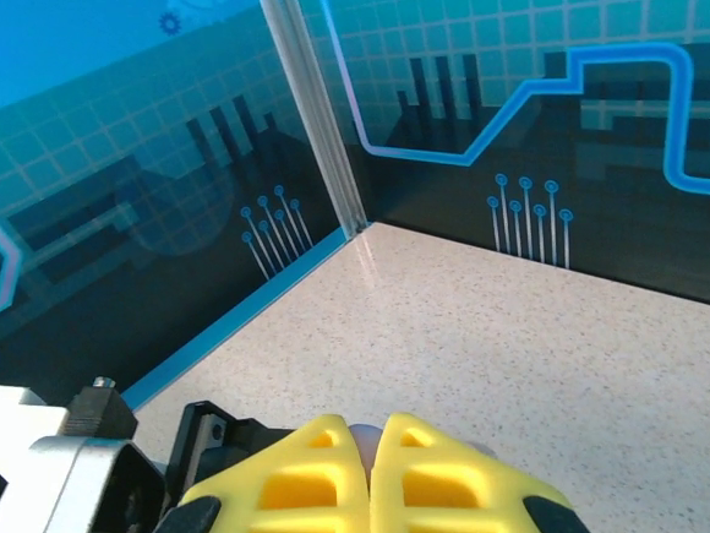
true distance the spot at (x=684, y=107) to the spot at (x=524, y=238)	11 inches
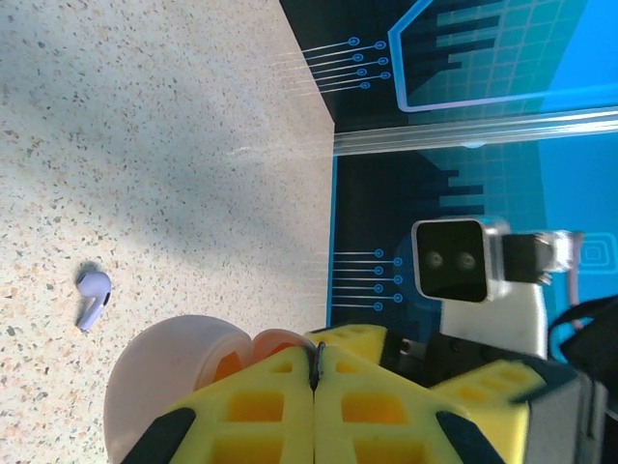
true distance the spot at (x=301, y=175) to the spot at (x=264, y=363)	21 inches
